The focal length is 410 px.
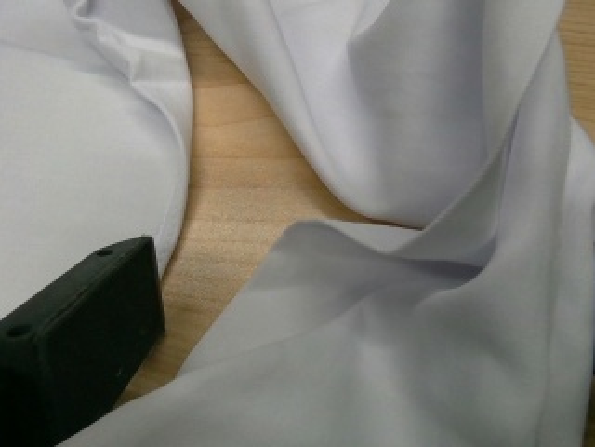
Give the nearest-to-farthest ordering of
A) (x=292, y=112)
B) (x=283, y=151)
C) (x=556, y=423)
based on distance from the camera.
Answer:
(x=556, y=423), (x=292, y=112), (x=283, y=151)

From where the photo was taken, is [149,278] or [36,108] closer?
[149,278]

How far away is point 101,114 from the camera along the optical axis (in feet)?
0.405

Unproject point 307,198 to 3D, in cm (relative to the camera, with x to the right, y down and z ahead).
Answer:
(0.3, -0.7, 11.1)

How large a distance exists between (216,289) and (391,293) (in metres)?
0.043

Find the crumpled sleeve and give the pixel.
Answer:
(445, 280)

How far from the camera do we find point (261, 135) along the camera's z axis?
4.82 inches

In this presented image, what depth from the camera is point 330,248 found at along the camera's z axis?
0.089 m

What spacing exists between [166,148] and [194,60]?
1.56 inches

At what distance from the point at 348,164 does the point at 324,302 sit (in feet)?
0.107

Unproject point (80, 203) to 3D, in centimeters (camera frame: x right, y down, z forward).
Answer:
(-5.8, -0.5, 11.1)

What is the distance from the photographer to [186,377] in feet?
0.247

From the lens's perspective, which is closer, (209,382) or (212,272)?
(209,382)

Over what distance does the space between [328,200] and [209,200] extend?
3.3 centimetres

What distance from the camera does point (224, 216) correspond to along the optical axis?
0.110 m

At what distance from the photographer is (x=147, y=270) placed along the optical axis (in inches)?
3.03

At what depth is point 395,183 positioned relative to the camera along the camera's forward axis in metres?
0.091

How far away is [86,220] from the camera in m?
0.107
